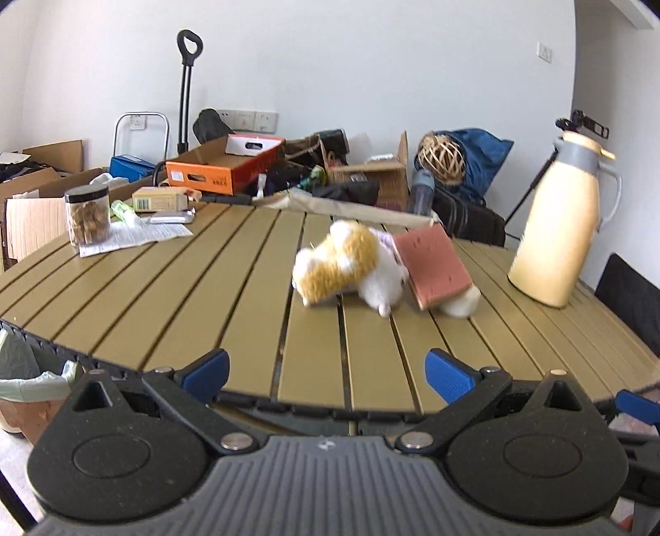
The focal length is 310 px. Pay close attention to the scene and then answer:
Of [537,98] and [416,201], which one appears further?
[537,98]

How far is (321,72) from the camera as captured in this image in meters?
1.027

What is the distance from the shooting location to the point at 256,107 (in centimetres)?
108.6

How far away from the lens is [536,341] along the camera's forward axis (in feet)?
1.146

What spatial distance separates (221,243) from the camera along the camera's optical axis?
0.486m

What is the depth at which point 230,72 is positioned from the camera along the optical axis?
1008 mm

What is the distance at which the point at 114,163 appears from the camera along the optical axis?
998 millimetres

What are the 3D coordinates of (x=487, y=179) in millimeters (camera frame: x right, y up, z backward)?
(603, 364, -1021)

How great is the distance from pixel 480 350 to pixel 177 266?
409 millimetres

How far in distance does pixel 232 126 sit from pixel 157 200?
70.1 centimetres

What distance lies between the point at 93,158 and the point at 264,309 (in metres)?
1.445

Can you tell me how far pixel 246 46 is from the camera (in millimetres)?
960

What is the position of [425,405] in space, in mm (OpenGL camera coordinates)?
(84, -112, -240)

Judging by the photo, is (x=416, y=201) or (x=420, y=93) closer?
(x=416, y=201)

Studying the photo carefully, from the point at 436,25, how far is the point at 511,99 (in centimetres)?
47.0

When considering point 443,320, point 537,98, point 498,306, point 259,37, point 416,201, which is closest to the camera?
point 443,320

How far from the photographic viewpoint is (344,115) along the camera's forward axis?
43.63 inches

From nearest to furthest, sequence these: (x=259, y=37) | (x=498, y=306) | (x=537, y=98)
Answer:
(x=498, y=306) → (x=259, y=37) → (x=537, y=98)

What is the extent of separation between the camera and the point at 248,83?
1037 mm

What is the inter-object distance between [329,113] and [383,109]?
0.710ft

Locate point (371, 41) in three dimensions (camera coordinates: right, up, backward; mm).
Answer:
(172, 937, -965)

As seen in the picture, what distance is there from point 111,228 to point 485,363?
25.31 inches

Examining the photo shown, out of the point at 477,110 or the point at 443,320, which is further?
the point at 477,110
